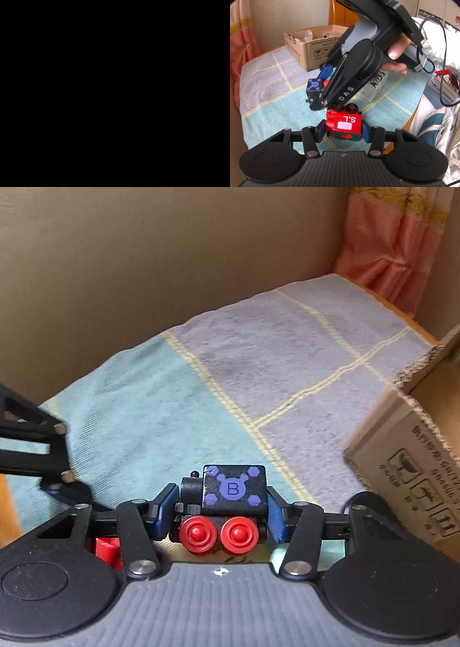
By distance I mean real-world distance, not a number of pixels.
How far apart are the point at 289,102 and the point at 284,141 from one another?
135 millimetres

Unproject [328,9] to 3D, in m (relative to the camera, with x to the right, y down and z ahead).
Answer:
(-0.158, -0.885, 0.808)

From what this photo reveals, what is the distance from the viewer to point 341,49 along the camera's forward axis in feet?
0.525

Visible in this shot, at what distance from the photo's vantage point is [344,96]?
4.39 inches

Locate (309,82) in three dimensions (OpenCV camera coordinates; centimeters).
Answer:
(-6.3, -2.8, 19.1)

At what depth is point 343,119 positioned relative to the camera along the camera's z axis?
13.5 cm

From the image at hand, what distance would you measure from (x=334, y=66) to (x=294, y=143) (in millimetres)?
148

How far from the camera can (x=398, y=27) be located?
79mm

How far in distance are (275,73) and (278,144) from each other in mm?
256

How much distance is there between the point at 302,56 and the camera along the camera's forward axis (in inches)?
9.21

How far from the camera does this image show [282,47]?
0.388 meters

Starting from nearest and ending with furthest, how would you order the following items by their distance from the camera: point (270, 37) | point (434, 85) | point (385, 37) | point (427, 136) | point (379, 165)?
1. point (379, 165)
2. point (385, 37)
3. point (427, 136)
4. point (434, 85)
5. point (270, 37)

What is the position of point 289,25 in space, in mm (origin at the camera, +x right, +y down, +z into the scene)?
(-488, -636, 713)

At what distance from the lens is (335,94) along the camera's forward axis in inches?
4.31

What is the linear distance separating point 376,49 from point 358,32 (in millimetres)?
42

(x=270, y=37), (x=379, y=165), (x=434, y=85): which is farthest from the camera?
(x=270, y=37)

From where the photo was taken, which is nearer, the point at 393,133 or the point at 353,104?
the point at 393,133

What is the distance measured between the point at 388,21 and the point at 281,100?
0.215 meters

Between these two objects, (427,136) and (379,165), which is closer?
(379,165)

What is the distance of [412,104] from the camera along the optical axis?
21.1cm

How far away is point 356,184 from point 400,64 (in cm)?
16.7

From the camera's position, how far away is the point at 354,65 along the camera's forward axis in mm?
100

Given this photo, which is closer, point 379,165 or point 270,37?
point 379,165
